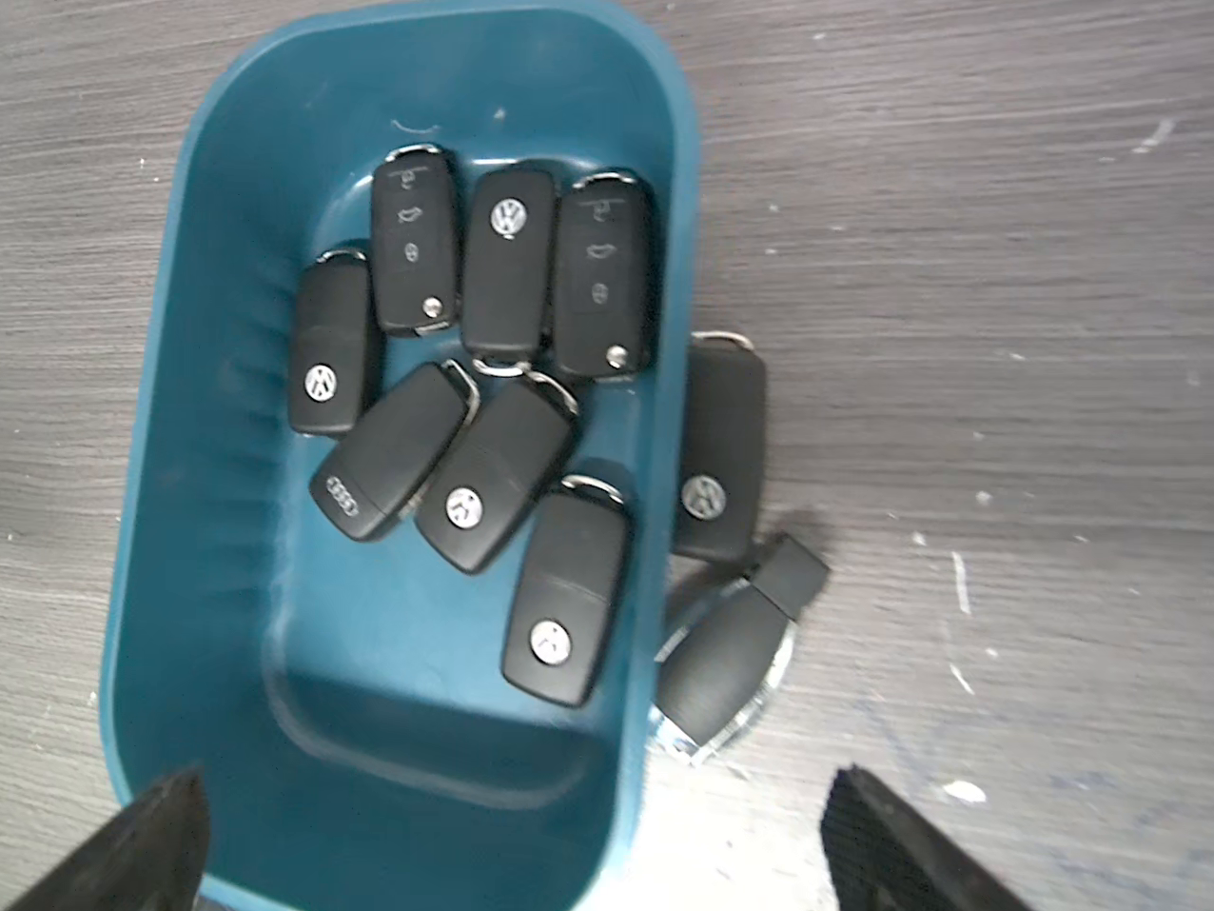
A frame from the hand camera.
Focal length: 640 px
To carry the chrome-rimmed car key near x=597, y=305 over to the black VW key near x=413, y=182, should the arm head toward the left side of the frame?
Yes
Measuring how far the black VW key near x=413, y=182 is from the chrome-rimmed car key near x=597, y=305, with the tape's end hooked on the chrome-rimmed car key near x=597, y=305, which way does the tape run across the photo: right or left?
Left
